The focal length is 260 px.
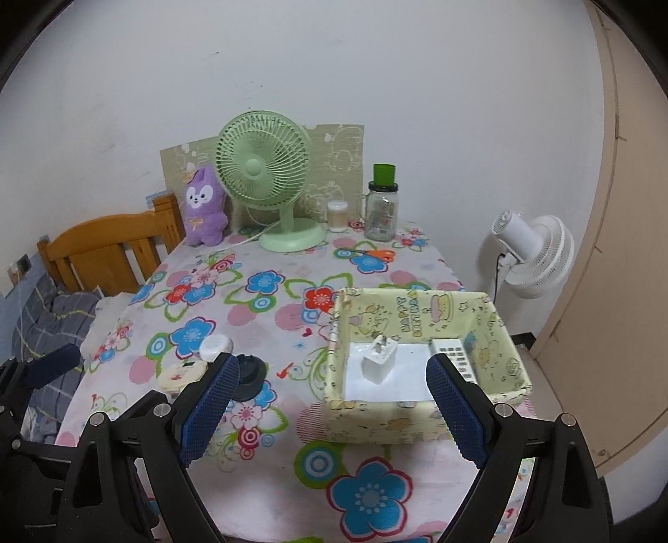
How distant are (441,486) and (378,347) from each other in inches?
7.06

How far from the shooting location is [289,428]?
0.257 metres

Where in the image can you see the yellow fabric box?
[422,364]

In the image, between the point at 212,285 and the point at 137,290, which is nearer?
the point at 212,285

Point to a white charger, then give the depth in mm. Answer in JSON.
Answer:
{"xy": [379, 362], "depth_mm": 271}

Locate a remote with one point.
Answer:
(453,357)

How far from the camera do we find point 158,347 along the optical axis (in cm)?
34.8

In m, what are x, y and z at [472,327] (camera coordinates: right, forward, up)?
(0.187, 0.303, -0.054)

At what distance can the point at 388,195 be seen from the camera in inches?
22.00

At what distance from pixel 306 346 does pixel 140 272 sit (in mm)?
821

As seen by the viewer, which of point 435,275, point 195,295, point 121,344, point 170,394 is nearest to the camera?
point 170,394

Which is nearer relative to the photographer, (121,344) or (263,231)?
(121,344)

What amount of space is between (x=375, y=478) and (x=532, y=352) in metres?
1.423

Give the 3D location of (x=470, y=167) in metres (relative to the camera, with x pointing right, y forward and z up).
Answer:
(0.418, 0.638, 0.359)

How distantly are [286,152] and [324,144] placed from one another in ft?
0.772

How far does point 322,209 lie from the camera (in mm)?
717

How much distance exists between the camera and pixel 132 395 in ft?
0.875

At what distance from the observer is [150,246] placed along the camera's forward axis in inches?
27.90

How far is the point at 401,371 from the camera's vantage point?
310mm

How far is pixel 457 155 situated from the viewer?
61.9cm
